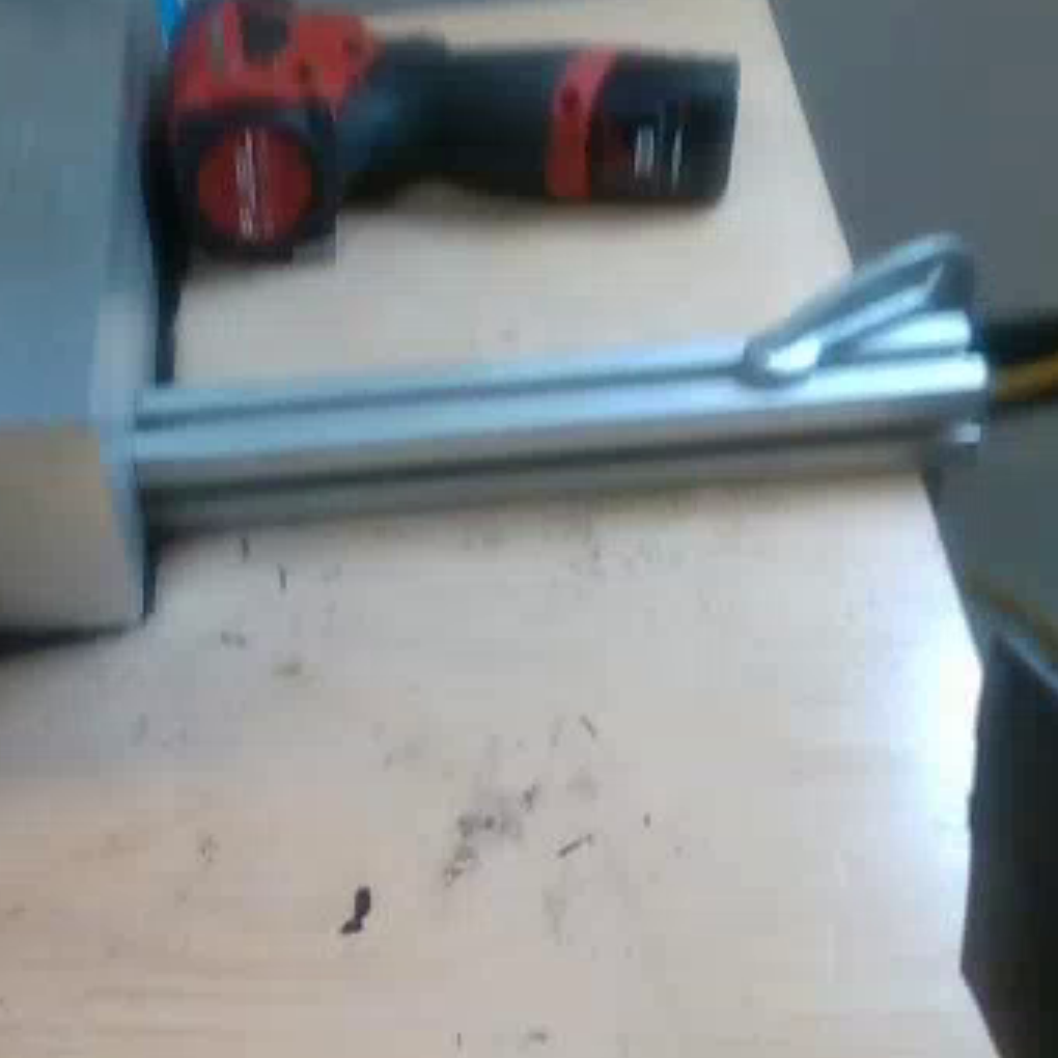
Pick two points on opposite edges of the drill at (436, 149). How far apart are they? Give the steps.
Physical size ≈ 18.8 cm
Edges: (162, 107), (721, 194)
Apparent size = √((721 − 162)² + (194 − 107)²) = 566 px
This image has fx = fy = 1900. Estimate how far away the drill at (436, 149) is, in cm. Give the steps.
Distance from the camera = focal length × physical size / apparent size = 1900 × 18.8 / 566 = 63.1 cm
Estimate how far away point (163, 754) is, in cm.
49.9
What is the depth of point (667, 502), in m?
0.54
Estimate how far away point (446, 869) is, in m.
0.46
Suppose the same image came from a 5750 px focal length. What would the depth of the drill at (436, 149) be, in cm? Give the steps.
Distance from the camera = focal length × physical size / apparent size = 5750 × 18.8 / 566 = 191.0 cm
